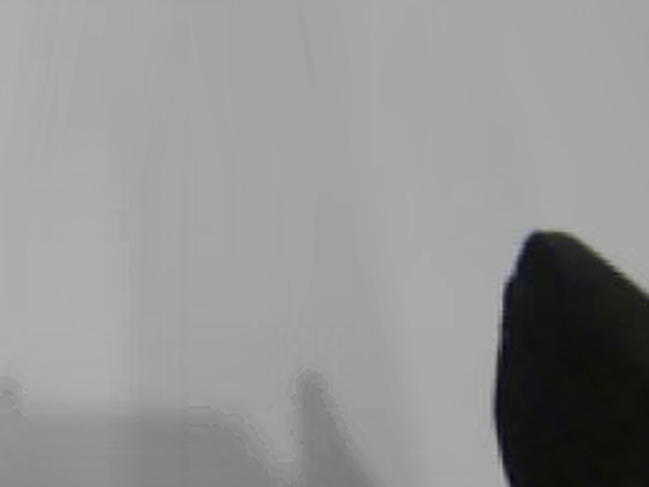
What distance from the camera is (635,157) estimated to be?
0.337 m

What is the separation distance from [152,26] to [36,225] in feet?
0.228

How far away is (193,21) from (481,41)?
0.267ft

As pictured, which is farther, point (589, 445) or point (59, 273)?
point (59, 273)

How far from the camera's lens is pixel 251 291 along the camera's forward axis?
1.022 feet

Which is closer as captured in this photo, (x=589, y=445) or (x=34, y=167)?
(x=589, y=445)

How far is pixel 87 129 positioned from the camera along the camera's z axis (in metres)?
0.329

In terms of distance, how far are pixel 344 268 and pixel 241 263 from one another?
2.6 cm

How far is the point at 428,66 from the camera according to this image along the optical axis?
1.133 feet

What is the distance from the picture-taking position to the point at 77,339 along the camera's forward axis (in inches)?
11.91

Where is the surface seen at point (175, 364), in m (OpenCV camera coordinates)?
(-0.036, 0.029, 0.302)

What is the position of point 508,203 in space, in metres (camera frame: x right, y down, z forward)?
(0.047, -0.011, 0.328)

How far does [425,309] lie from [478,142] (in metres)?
0.051

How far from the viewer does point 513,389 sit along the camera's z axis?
0.123m

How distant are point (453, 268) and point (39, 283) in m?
0.104

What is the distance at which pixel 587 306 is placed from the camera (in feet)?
0.352

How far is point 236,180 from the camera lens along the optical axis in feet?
1.065

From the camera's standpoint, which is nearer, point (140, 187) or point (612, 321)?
point (612, 321)

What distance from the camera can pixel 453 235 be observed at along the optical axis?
322 mm

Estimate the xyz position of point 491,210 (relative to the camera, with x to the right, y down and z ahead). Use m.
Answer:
(0.043, -0.009, 0.327)

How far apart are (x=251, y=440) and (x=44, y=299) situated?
6.2 cm
